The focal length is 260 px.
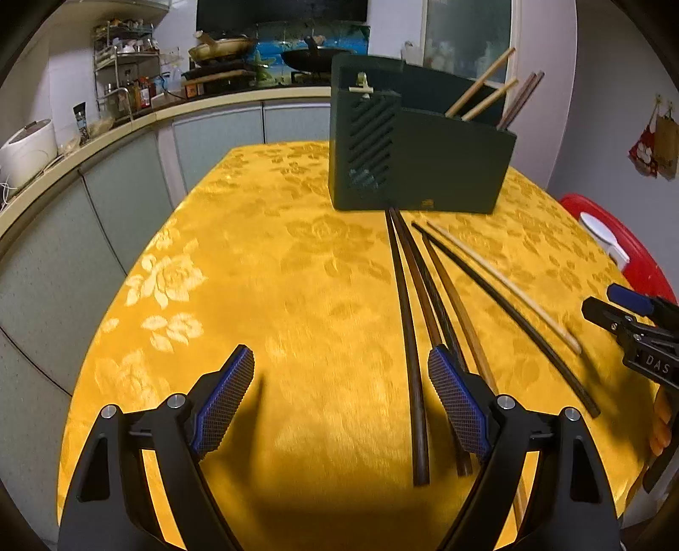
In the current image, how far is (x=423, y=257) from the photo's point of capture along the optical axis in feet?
0.72

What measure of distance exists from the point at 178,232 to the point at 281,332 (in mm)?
176

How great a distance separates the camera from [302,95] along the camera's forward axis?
72.7cm

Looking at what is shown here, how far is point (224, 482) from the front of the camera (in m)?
0.09

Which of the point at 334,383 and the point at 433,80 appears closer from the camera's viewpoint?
the point at 334,383

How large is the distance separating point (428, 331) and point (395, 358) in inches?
1.24

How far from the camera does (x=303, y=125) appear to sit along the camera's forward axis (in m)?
0.81

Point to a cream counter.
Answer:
(106,136)

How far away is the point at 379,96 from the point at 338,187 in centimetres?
10.1

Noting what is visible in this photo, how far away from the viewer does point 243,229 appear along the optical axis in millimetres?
239

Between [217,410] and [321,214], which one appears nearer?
[217,410]

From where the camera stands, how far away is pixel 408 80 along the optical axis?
0.20 metres

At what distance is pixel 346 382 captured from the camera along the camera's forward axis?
13.6cm

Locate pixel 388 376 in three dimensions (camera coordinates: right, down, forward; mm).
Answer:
(28, 53, 139)

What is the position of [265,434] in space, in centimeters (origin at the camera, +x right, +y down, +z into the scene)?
(-3.7, 7.7, 11.2)

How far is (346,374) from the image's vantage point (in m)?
0.14

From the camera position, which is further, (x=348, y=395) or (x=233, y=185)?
(x=233, y=185)

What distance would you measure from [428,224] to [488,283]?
9.3cm
